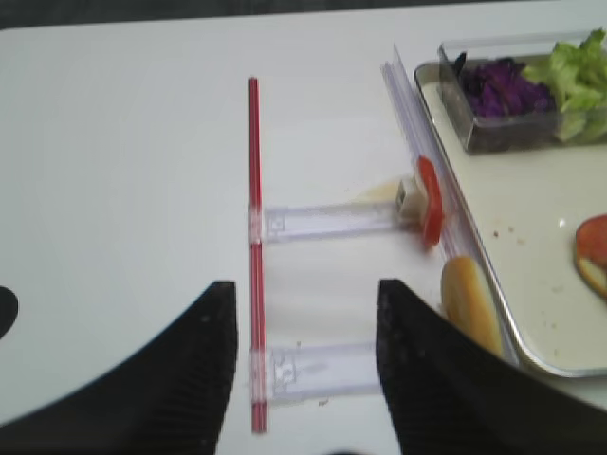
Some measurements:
the red strip @ (253, 246) lateral side	left
